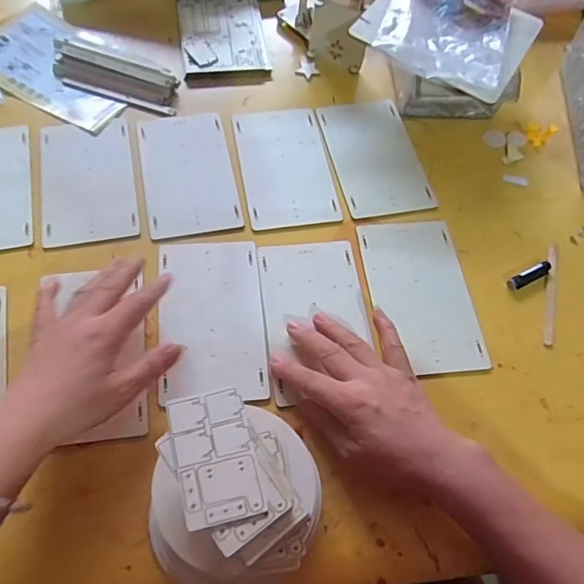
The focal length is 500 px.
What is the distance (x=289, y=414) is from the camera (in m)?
0.441

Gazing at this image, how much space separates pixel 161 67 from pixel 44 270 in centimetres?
30.9

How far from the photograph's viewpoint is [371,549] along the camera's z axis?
39.9 cm

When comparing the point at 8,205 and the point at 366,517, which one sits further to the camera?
the point at 8,205

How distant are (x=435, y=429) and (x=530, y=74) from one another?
579 millimetres

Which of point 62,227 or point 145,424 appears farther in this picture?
point 62,227

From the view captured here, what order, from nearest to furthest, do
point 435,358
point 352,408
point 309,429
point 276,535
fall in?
point 276,535
point 352,408
point 309,429
point 435,358

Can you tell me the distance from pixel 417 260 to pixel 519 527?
0.268 m

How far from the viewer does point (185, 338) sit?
0.464 meters

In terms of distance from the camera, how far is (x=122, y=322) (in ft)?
1.260

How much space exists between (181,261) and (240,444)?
222 millimetres

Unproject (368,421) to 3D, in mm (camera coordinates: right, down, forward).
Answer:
(57, 101, 383)

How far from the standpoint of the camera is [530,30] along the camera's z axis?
626 millimetres

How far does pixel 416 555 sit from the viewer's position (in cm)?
40.3

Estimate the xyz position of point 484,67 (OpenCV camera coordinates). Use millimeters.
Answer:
(205, -241, 564)

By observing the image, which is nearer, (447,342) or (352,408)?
(352,408)

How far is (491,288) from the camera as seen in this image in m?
0.528

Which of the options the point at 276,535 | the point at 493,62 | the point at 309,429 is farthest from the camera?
the point at 493,62

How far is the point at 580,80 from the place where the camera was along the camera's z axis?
65.6cm

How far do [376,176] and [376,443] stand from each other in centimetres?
32.4

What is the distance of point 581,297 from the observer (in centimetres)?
54.1

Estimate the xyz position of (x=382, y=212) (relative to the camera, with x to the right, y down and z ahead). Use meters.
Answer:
(0.097, -0.085, 0.558)

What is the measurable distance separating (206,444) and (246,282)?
19.3 centimetres
